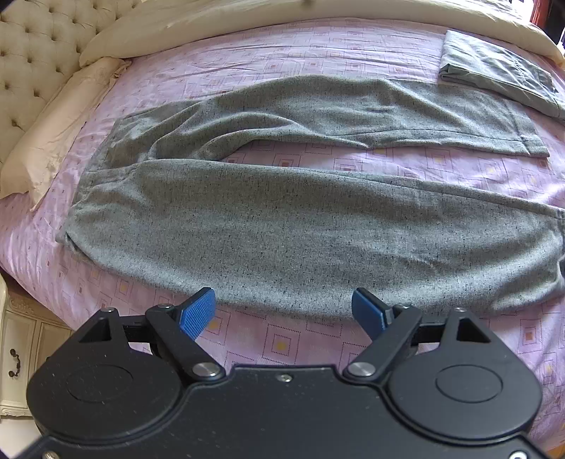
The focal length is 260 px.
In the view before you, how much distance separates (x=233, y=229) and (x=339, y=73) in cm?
34.1

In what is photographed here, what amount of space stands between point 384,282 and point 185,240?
24.3cm

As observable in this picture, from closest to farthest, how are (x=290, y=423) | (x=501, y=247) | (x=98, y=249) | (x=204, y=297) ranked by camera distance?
(x=290, y=423) → (x=204, y=297) → (x=501, y=247) → (x=98, y=249)

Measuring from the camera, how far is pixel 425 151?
0.997 ft

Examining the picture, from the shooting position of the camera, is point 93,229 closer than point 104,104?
Yes

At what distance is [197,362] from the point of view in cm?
6.3

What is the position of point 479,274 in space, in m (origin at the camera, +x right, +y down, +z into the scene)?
(0.201, 0.044, 0.219)

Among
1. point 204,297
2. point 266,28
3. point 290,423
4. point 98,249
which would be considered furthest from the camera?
point 266,28

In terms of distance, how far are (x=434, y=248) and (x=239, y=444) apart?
265 mm

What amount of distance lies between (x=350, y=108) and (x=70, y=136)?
83.2cm

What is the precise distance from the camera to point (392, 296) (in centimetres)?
23.6

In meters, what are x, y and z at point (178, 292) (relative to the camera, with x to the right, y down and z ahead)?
(-0.131, 0.073, 0.301)

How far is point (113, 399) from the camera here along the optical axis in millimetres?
43

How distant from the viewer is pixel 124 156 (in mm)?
417

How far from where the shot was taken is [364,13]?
19.76 inches

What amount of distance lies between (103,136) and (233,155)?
437 millimetres

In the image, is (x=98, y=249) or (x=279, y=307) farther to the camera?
(x=98, y=249)

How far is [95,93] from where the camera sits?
671 mm

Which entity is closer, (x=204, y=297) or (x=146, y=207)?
(x=204, y=297)

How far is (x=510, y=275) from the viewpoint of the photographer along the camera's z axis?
0.207 meters

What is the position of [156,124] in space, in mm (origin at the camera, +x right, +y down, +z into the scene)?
(-227, -190, 402)

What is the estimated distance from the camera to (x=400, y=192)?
0.279 meters

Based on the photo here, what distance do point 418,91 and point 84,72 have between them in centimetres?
114.6
